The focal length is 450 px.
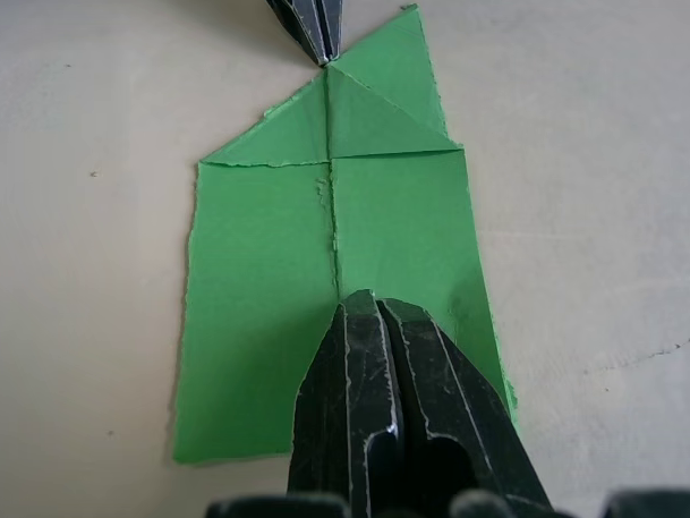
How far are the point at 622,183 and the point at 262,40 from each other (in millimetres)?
126

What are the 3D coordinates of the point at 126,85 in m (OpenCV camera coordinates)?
(-0.070, -0.056, 0.142)

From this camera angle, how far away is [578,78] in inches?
5.86

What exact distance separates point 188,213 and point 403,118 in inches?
2.76

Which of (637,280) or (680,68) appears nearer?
(637,280)

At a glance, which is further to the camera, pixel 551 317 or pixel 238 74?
pixel 238 74

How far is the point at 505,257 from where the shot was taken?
11.8 cm

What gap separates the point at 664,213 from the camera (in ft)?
0.414

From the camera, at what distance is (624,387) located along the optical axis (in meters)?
0.104

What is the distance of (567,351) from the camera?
10.8 centimetres

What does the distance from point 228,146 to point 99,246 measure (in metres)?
0.045

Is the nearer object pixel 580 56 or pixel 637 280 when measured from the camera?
pixel 637 280

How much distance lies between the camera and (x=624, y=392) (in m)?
0.104

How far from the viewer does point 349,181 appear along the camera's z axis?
126 mm

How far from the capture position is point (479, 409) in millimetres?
62

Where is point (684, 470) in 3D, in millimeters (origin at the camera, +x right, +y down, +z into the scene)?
(75, 47, 96)

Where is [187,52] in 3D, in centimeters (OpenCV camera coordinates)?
(-5.3, -7.0, 14.9)

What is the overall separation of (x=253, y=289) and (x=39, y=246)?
58mm

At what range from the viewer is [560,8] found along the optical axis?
0.165 metres

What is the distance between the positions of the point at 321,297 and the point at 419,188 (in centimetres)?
4.2

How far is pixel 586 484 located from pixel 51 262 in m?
0.137
